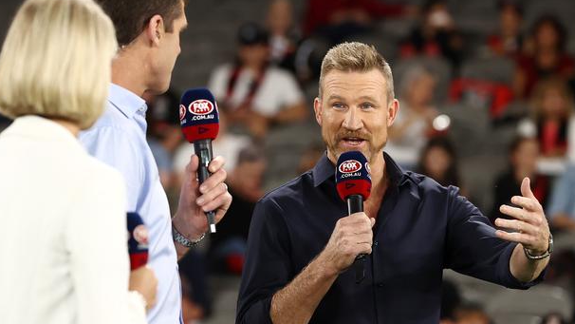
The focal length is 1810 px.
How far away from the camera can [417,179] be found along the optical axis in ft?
18.8

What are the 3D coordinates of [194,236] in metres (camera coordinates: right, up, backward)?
(-0.28, -0.23, -5.54)

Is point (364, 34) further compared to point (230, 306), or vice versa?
point (364, 34)

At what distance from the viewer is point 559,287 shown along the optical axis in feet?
36.1

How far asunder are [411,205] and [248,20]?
11928 mm

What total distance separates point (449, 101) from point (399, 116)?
1.08m

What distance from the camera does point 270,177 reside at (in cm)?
1380

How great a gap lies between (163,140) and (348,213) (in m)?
9.28

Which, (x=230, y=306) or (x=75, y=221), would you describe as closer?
(x=75, y=221)

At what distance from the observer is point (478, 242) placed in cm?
546

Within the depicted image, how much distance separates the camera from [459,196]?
5.72m

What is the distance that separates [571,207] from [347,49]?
6.67 m

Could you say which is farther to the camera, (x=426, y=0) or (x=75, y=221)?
(x=426, y=0)

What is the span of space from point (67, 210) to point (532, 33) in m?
10.7

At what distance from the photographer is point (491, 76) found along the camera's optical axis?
1467 centimetres

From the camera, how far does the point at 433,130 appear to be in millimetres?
13006

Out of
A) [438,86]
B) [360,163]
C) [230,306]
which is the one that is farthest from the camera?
[438,86]

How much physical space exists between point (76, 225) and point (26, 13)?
0.48m

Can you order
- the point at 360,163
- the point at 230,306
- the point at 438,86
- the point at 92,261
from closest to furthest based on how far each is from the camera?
the point at 92,261, the point at 360,163, the point at 230,306, the point at 438,86

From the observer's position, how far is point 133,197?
458 centimetres

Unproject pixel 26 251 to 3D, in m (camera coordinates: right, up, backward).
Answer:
(-0.54, -0.18, -3.74)

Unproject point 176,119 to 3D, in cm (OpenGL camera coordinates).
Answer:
(-89, 34, -1448)

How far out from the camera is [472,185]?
12.8 metres
